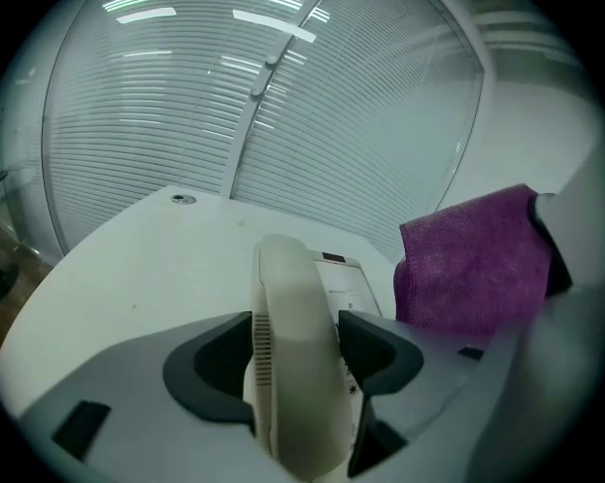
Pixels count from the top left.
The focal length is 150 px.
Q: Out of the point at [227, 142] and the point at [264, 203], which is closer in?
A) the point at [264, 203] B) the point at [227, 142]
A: B
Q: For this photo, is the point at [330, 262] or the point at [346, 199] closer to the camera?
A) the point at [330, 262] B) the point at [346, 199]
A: A
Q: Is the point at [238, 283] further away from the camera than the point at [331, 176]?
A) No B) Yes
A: A
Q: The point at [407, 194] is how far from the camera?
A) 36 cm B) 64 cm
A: B
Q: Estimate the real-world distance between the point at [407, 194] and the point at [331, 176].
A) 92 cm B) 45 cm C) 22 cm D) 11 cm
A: B
